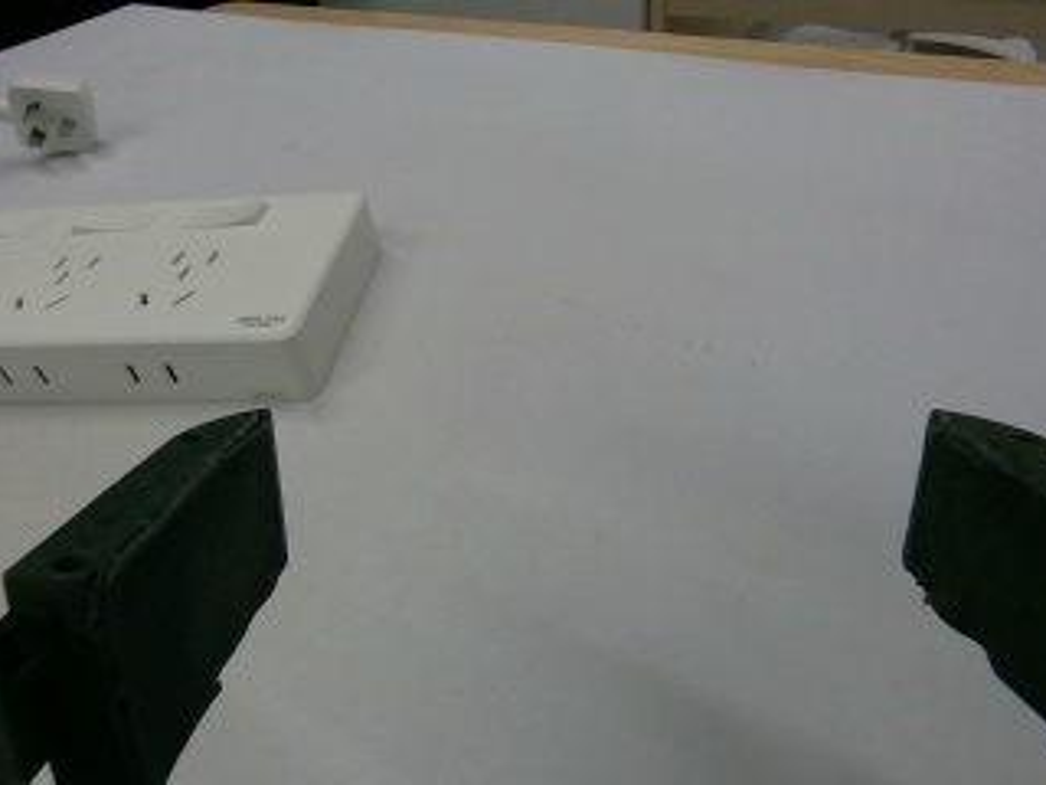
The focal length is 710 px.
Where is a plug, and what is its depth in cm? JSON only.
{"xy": [50, 99], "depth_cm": 35.8}
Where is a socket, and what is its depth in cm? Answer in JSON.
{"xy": [132, 302], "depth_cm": 21.9}
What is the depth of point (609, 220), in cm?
27.1
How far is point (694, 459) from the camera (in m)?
0.18
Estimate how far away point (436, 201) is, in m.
0.30
